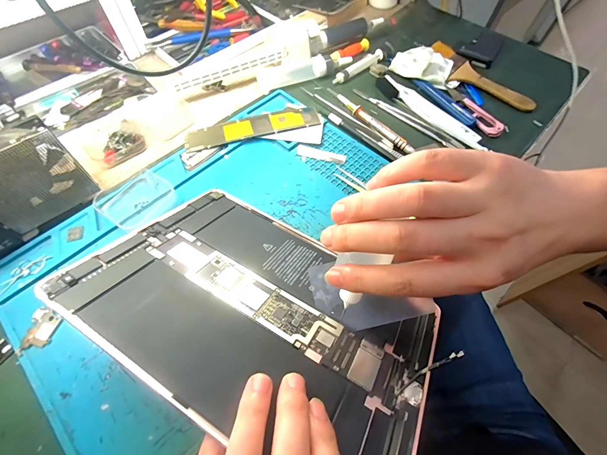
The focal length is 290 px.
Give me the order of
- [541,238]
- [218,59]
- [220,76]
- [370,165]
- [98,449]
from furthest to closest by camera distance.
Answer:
[218,59]
[220,76]
[370,165]
[98,449]
[541,238]

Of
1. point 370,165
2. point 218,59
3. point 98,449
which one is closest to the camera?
point 98,449

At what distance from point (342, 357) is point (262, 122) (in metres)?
0.283

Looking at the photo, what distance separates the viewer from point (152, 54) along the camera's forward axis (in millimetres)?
448

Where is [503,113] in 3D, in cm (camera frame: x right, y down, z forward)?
(26.4, -15.1, 38.9)

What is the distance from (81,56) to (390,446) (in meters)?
0.562

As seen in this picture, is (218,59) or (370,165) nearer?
(370,165)

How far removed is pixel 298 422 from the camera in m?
0.151

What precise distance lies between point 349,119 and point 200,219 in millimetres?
222

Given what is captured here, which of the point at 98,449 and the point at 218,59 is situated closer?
the point at 98,449

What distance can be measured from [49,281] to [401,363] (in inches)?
9.67

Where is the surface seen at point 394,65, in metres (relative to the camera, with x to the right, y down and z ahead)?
(0.134, -0.236, 0.431)

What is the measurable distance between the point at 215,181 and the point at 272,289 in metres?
0.152

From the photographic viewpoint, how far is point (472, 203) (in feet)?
0.491

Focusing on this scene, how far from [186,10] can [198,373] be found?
1.761 ft

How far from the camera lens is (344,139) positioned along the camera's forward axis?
1.186 ft

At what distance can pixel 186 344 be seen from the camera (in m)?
0.186

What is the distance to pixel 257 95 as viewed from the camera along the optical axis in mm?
401

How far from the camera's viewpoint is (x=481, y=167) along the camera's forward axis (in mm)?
158

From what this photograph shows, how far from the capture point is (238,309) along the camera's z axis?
0.213 meters

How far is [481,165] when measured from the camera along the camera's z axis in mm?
158

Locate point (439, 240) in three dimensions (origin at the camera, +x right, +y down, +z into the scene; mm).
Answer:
(69, 7, 149)

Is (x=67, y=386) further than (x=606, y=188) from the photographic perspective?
Yes
